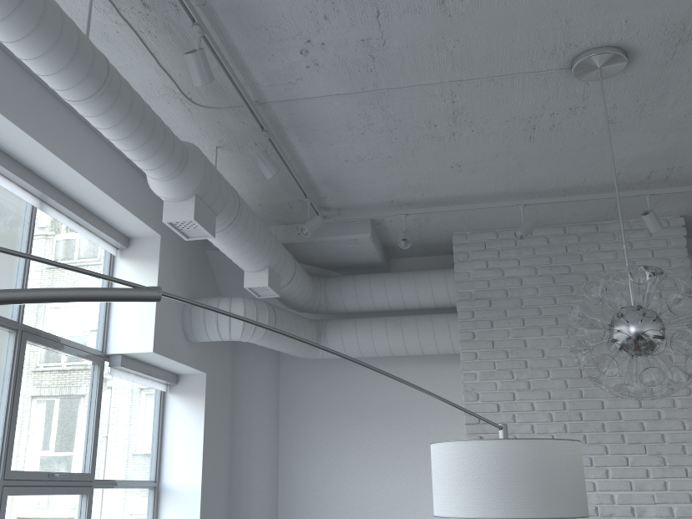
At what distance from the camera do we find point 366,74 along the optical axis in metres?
3.54

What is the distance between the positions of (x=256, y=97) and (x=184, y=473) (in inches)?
115

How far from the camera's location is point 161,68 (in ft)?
11.3

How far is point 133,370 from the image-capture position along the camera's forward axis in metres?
4.83

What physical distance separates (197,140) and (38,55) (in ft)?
5.66

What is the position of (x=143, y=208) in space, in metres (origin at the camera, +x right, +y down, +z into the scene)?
(-1.27, -0.32, 4.61)

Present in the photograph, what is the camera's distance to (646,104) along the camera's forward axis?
388cm

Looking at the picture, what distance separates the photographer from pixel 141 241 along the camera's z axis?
191 inches

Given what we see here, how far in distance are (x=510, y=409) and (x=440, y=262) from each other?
1.49 meters

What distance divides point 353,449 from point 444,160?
2.67 meters

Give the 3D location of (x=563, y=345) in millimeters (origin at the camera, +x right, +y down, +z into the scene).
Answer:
(1558, 614, 5378)

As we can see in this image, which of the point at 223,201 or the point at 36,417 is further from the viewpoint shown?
the point at 36,417

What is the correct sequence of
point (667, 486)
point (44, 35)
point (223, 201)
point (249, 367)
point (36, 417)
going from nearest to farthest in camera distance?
point (44, 35), point (223, 201), point (667, 486), point (249, 367), point (36, 417)

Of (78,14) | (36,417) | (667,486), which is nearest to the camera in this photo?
(78,14)

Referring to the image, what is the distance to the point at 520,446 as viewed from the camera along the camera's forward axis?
2.00 m

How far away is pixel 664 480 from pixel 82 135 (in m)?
4.26

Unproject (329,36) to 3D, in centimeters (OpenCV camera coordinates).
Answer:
(-7, -98, 323)

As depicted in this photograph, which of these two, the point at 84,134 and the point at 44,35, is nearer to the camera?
the point at 44,35

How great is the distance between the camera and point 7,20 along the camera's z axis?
7.46 ft

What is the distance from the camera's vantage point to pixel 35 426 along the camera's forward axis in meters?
32.5

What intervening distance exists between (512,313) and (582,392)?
2.36ft

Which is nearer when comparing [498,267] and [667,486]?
[667,486]

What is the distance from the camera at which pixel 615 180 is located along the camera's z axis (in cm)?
329
